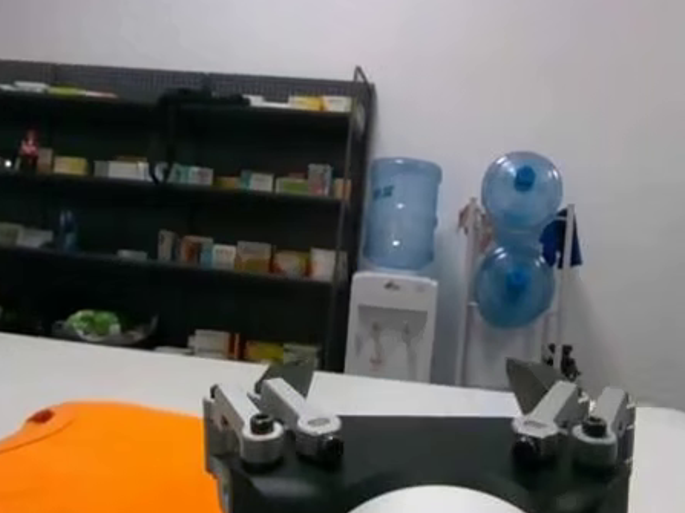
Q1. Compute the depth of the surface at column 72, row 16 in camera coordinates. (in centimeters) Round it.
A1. About 244 centimeters.

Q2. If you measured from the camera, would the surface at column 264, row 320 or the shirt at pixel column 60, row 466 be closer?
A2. The shirt at pixel column 60, row 466 is closer to the camera.

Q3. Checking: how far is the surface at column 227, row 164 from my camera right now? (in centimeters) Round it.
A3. Roughly 223 centimeters from the viewpoint.

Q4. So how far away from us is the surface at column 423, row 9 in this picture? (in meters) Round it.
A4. About 2.09 meters.

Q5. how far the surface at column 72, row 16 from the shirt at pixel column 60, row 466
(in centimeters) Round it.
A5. Just about 262 centimeters.

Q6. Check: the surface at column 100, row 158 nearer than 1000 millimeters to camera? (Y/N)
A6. N

